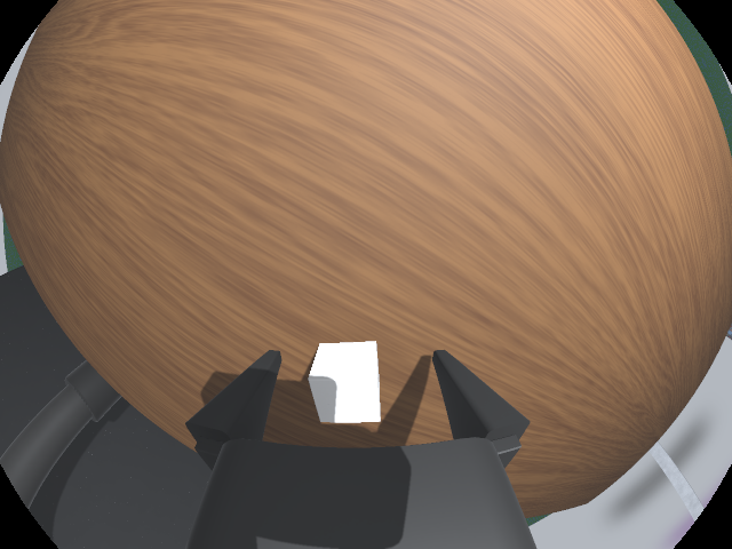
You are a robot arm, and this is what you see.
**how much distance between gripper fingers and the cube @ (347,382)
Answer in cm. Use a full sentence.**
The gap between the jaw tips and the cube @ (347,382) is about 1.9 cm.

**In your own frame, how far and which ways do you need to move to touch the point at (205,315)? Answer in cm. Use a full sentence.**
Using the gripper's own axes, the move from the fingertips to the point at (205,315) is 9.4 cm left, 1.3 cm up and 1.9 cm forward.

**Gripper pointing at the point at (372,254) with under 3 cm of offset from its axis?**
No

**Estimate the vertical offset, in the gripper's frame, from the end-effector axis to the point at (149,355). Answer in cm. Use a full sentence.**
The gripper-frame vertical offset from the gripper line to the point at (149,355) comes out to 3.2 cm down.

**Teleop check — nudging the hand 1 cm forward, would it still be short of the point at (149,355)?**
Yes

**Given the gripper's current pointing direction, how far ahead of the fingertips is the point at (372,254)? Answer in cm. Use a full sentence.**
In the gripper's forward direction, the gap from the tips to the point at (372,254) measures 1.4 cm.

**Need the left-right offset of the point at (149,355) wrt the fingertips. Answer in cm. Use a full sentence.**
Compared with the fingertips, the point at (149,355) sits off to the side by 17.4 cm left.

